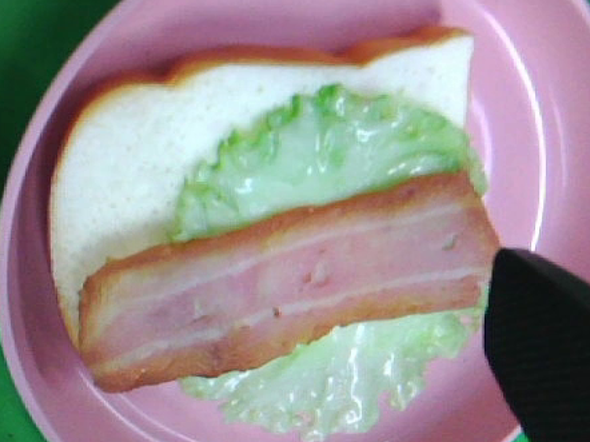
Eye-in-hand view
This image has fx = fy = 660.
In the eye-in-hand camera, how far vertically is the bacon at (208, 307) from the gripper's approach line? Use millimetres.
down 47
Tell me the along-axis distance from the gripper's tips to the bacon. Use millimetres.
62
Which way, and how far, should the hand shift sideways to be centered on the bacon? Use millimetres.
left 4
